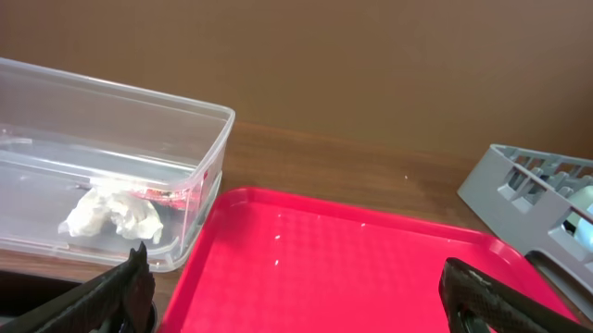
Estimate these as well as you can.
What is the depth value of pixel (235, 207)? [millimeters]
Pixel (235, 207) sits about 376 mm away.
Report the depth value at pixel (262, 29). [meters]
I'd say 0.527 m.
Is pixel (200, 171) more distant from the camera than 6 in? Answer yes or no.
Yes
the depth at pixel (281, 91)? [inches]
Approximately 23.1 in.
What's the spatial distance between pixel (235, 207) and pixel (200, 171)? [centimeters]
13.3 cm or so.
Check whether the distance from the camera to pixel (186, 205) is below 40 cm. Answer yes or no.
Yes
